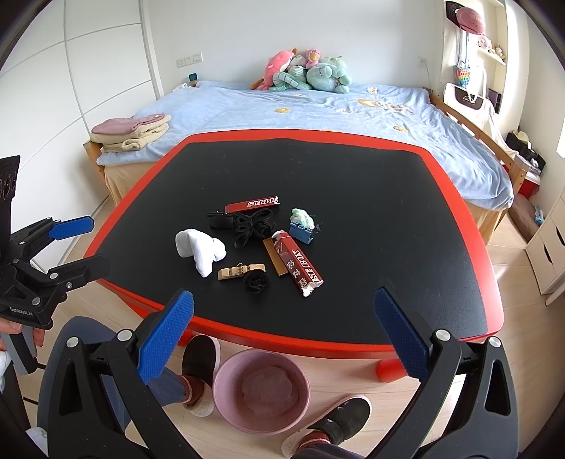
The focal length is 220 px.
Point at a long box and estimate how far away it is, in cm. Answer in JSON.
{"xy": [298, 266], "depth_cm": 24.4}
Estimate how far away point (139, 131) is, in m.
0.664
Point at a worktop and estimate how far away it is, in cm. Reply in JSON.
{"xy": [388, 197], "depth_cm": 34.1}
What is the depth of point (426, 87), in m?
1.096
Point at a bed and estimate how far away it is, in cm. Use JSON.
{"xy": [318, 116], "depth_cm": 80.4}
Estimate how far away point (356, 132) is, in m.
0.681
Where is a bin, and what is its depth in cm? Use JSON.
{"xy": [261, 390], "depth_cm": 49.0}
